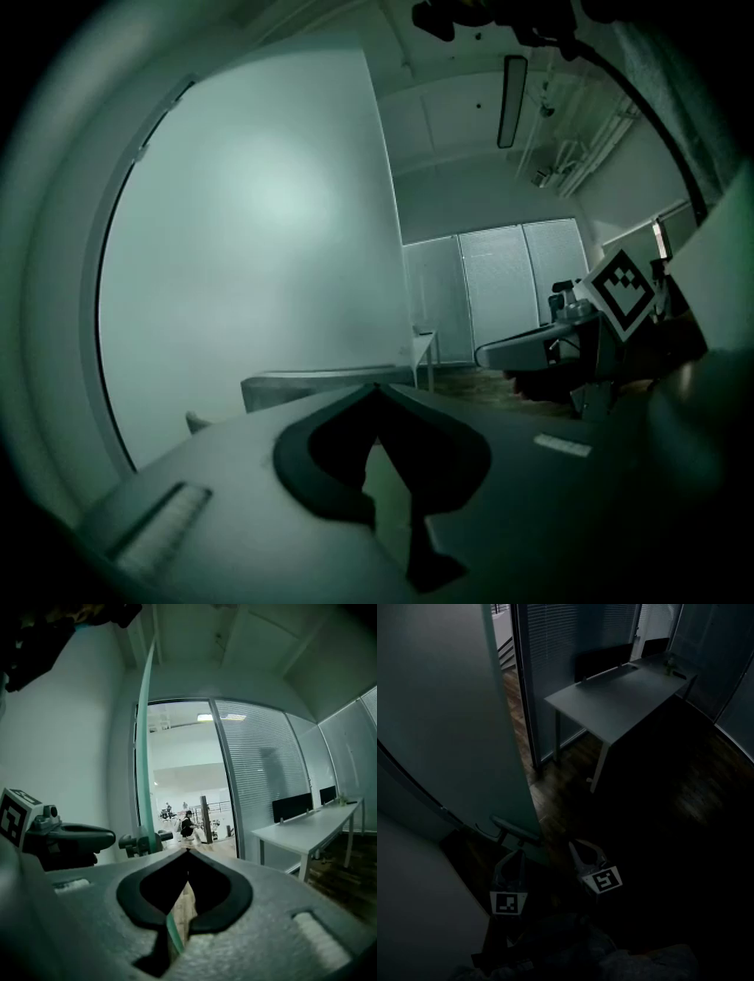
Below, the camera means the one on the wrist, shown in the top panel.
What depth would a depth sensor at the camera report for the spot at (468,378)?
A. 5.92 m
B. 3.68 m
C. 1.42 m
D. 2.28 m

D. 2.28 m

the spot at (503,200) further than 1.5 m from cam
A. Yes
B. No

A. Yes

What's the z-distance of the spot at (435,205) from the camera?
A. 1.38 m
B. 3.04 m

B. 3.04 m

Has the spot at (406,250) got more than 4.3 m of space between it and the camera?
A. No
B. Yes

A. No

